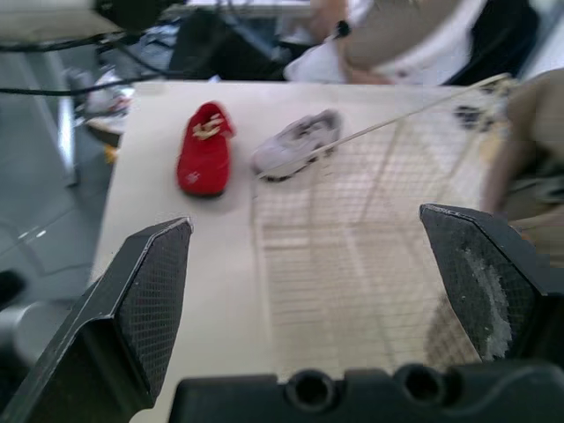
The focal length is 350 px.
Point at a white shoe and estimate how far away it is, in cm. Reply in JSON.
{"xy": [283, 156], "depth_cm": 48.5}
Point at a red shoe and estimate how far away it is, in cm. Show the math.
Pixel: (203, 169)
Edges: (182, 145), (229, 153)
Size in pixels = √((229 − 182)² + (153 − 145)²) = 48 px
Real size ≈ 6.5 cm
Depth = focal length × real size ÷ size in pixels = 350 × 6.5 ÷ 48 = 47.4 cm
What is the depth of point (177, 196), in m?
0.459
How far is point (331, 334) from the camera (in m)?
0.353
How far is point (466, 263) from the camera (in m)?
0.078
